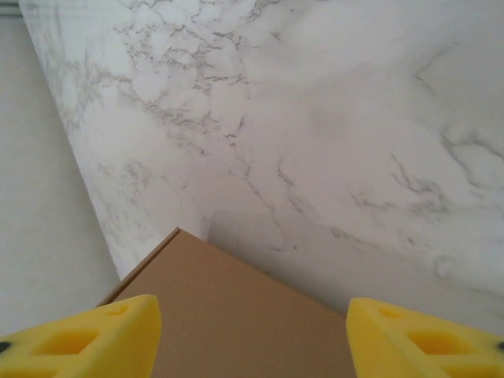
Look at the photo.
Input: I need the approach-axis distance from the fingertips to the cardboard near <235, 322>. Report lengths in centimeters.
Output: around 8.7 cm
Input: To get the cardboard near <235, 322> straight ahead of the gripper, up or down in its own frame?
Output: down
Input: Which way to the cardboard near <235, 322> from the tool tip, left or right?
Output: left
